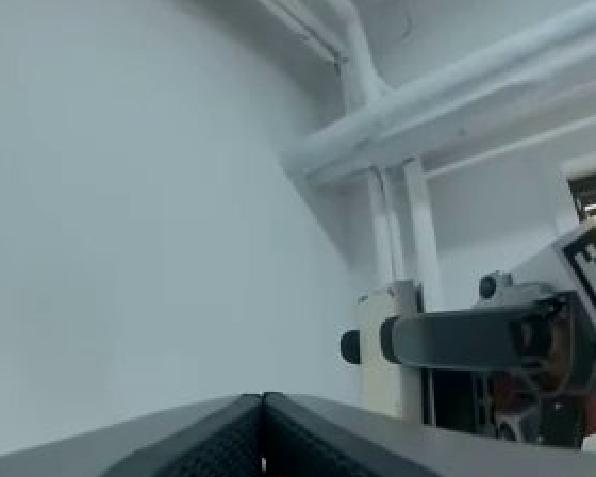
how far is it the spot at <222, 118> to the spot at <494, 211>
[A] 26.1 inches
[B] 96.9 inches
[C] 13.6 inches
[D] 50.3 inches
[D] 50.3 inches

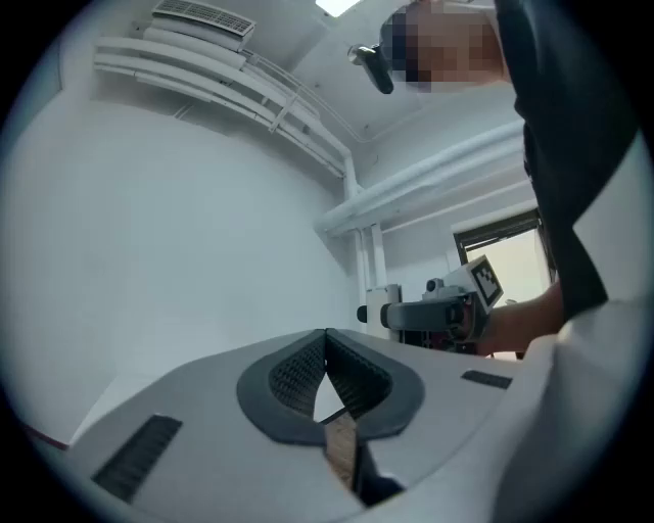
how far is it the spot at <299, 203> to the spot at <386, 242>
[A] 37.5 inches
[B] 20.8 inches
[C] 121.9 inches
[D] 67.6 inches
[A] 37.5 inches

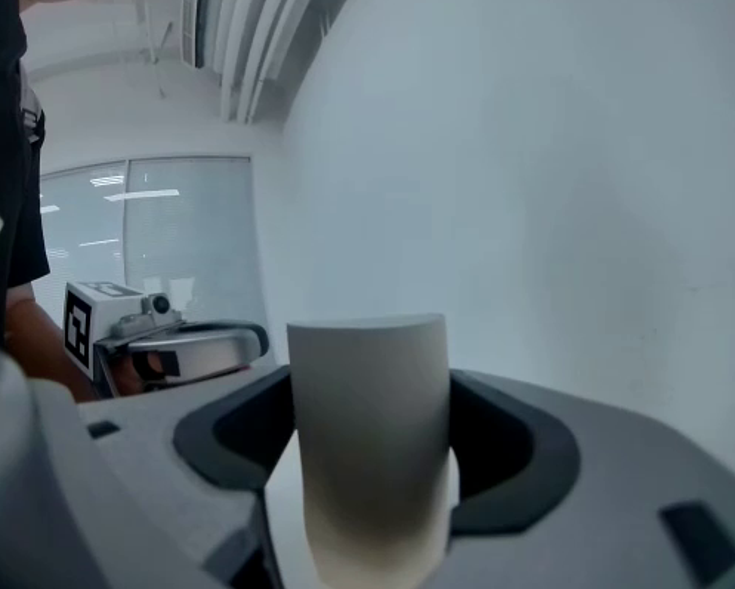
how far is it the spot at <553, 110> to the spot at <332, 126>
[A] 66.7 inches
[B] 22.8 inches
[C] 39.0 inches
[C] 39.0 inches

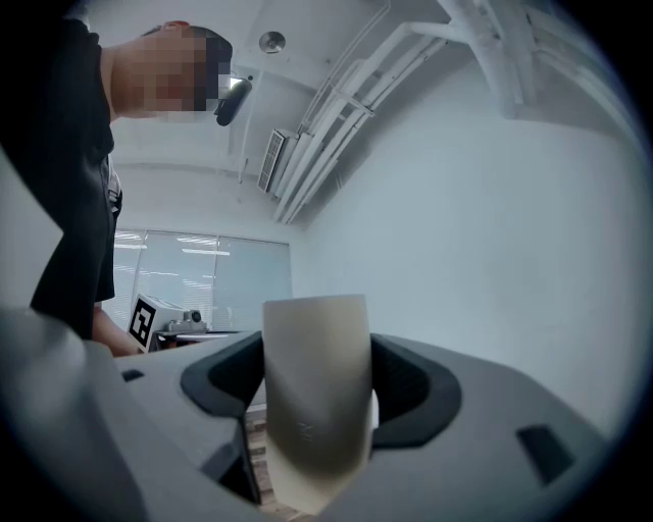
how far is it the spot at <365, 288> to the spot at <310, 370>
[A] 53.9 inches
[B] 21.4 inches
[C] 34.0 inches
[A] 53.9 inches

